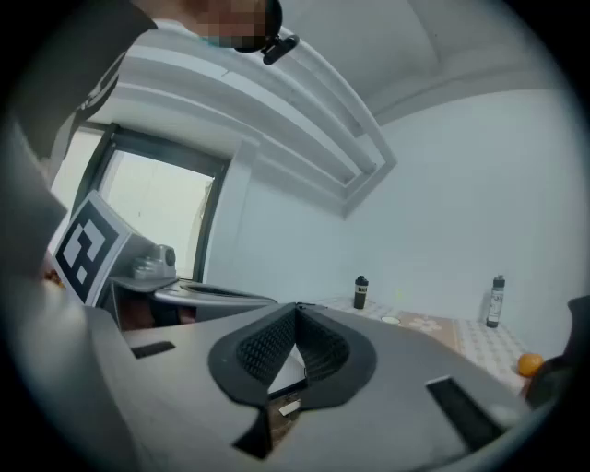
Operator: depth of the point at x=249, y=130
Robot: 27.6 inches.
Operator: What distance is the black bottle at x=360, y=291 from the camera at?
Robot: 32.1 inches.
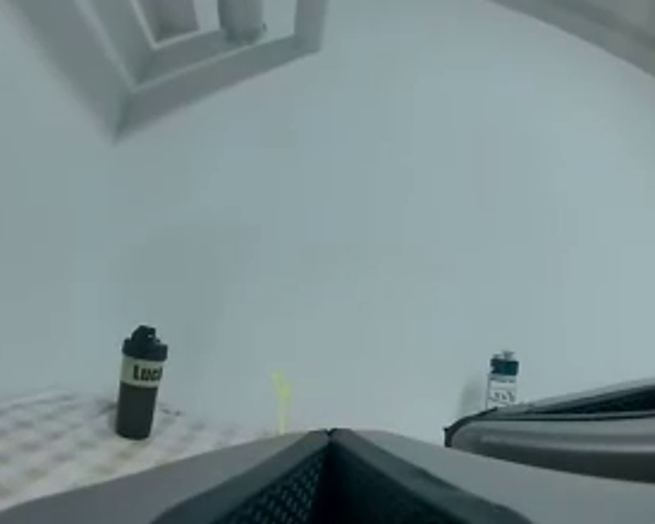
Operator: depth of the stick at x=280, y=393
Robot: 33.8 inches.
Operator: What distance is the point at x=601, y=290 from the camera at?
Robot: 40.9 inches.
